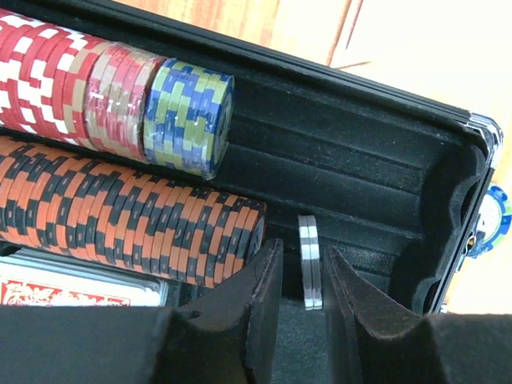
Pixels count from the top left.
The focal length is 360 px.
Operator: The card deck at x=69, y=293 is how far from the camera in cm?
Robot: Around 14.9 cm.
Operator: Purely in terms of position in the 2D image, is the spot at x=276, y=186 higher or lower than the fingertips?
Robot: Higher.
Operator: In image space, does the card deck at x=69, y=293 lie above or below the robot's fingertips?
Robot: Below.
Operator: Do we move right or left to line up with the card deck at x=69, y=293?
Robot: Left.
